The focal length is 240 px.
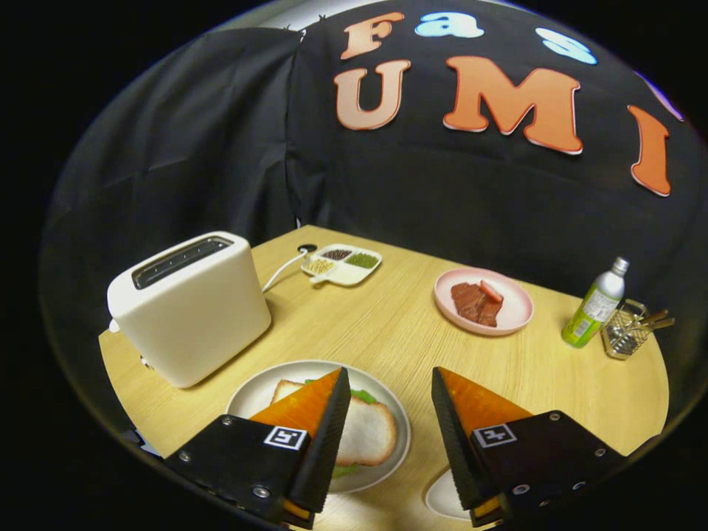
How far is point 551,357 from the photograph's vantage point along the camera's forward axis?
258mm

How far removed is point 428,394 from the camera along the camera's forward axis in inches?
9.84

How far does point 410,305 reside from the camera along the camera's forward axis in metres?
0.424

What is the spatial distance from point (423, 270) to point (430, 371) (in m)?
0.305

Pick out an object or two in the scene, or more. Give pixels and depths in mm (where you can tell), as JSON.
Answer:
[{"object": "green bottle", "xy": [594, 306], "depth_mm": 219}, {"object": "pink plate", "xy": [513, 313], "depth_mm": 361}, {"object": "small wire basket", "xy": [625, 330]}, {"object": "white toaster", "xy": [189, 306], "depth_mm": 223}, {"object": "divided white dish", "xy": [343, 265], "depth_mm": 537}, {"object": "white plate", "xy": [248, 398], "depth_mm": 223}]

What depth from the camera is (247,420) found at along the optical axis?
69 mm

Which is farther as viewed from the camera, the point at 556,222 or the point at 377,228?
the point at 377,228

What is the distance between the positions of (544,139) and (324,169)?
794 mm

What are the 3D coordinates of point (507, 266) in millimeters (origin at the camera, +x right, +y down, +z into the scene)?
(415, 0, 567)

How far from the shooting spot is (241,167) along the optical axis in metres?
0.841

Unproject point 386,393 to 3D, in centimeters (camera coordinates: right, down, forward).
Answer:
(3.0, 15.6, 22.3)

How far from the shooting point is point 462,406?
82 millimetres

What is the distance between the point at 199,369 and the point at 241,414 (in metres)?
0.091

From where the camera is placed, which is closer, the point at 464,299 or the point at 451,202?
the point at 464,299

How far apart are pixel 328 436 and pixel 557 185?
659 mm

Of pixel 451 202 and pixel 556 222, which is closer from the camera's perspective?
pixel 556 222

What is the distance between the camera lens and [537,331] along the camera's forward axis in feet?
1.033

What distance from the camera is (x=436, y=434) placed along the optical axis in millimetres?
194
